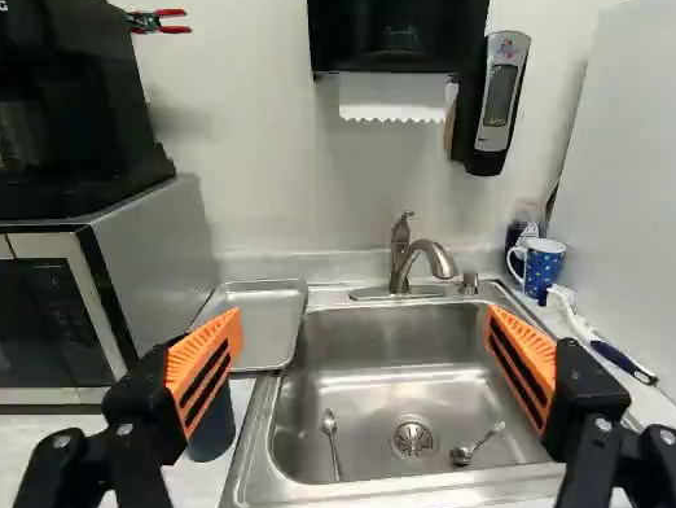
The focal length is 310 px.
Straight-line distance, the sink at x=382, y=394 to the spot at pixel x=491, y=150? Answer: 0.647 meters
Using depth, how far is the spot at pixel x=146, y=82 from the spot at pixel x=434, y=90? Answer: 0.629 meters
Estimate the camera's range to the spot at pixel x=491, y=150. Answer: 0.678 meters
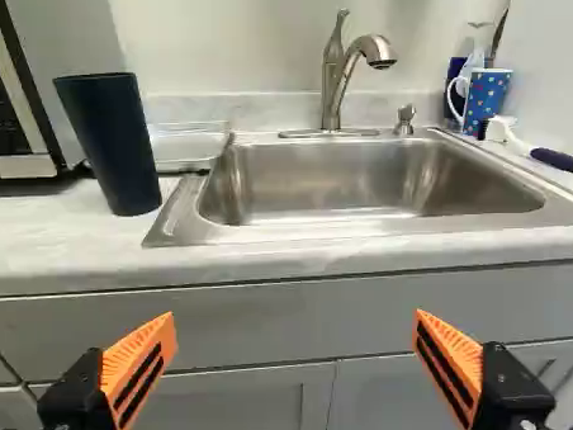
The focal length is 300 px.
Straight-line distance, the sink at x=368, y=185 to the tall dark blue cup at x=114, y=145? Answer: 0.589 meters
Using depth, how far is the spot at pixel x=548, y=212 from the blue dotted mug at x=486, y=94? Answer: 0.429 meters
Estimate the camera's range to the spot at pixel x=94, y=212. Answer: 0.437 meters
